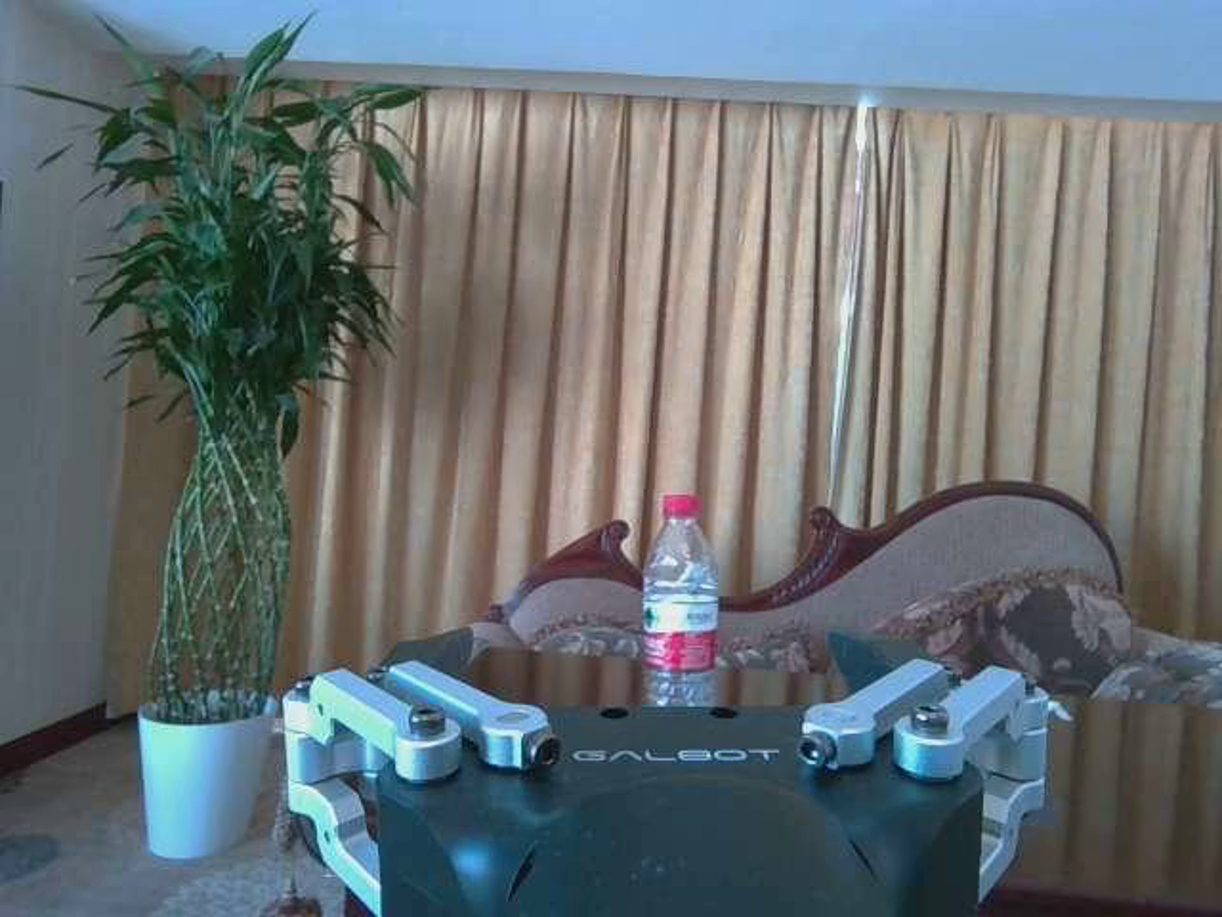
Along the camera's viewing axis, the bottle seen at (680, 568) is 0.6 metres out.
